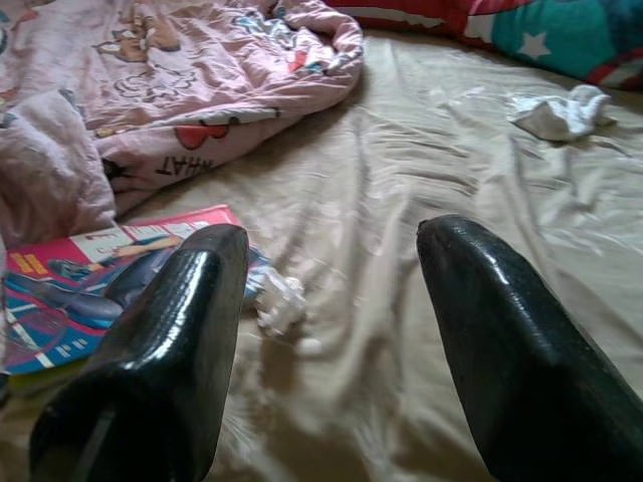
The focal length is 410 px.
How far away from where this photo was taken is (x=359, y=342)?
34.1cm

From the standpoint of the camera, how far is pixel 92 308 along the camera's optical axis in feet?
1.106

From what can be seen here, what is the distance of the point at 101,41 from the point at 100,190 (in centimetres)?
60.8

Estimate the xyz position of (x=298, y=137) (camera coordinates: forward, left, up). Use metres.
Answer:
(0.611, 0.034, 0.152)

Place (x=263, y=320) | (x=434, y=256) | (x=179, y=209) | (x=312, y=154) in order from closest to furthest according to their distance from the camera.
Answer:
(x=434, y=256) < (x=263, y=320) < (x=179, y=209) < (x=312, y=154)

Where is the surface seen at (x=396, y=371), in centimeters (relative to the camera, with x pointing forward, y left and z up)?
(32.8, -6.0, -10.7)

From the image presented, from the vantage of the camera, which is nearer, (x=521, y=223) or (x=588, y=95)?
(x=521, y=223)

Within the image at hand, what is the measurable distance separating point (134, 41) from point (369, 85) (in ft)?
1.673

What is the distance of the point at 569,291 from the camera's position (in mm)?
407

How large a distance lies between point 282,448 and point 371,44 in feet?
2.983

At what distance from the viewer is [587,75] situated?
0.815 meters

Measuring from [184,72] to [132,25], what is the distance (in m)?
0.323

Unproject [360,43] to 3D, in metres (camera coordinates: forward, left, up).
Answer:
(0.809, -0.077, 0.389)

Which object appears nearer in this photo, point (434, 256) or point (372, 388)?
point (434, 256)

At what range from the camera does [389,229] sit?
0.460 metres

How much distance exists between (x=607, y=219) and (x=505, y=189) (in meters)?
0.125

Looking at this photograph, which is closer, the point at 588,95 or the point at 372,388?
the point at 372,388

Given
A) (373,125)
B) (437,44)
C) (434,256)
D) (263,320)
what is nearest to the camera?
(434,256)

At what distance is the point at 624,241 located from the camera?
475 millimetres

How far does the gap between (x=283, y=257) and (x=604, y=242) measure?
373mm

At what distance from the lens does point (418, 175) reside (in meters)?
0.556

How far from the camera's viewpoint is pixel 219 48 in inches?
32.62

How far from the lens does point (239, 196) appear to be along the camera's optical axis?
495mm
